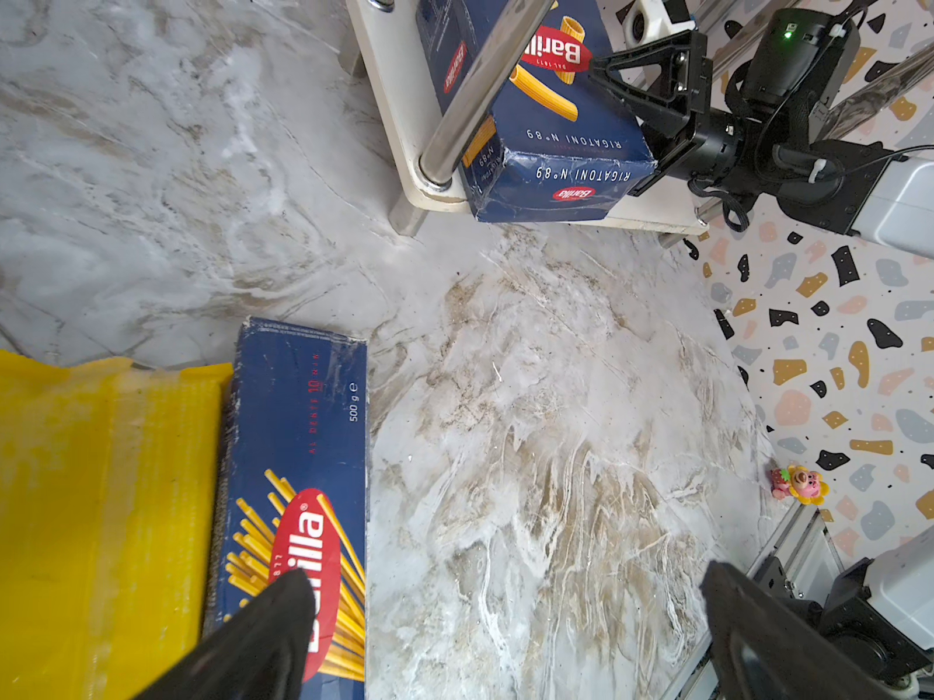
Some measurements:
Looking at the fingertips, which is closer: the long yellow spaghetti bag seen at (88,494) or the slim spaghetti box seen at (290,511)? The slim spaghetti box
